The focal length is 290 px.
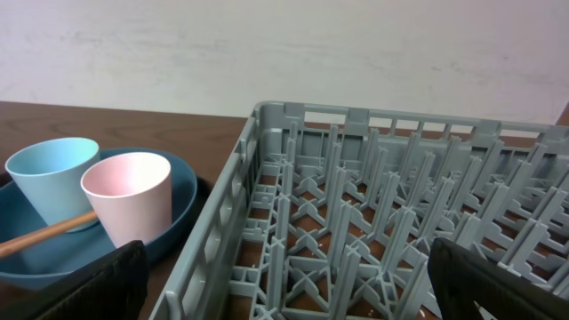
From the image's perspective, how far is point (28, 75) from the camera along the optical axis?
1.958ft

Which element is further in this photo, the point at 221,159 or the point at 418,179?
the point at 221,159

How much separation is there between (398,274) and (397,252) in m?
0.024

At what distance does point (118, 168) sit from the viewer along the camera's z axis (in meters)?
0.296

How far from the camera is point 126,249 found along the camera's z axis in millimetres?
86

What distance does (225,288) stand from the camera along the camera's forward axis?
24.6 centimetres

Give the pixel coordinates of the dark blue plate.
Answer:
[178, 209]

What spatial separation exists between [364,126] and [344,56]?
0.208 m

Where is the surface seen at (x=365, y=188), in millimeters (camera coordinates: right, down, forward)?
(120, 42, 413)

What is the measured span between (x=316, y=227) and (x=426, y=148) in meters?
0.186

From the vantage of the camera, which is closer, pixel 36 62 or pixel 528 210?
pixel 528 210

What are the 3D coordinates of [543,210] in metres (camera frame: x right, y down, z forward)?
(0.252, 0.050, 0.275)

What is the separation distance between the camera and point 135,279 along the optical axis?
0.089m

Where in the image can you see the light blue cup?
[49, 173]

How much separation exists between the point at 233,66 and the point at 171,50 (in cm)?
12.4

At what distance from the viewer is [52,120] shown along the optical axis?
0.556 meters

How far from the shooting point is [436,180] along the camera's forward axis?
39.2 centimetres

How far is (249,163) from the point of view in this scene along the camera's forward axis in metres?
0.332

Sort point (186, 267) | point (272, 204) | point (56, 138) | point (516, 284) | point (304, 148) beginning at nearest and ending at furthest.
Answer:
point (516, 284), point (186, 267), point (272, 204), point (304, 148), point (56, 138)

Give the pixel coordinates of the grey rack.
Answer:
(373,204)
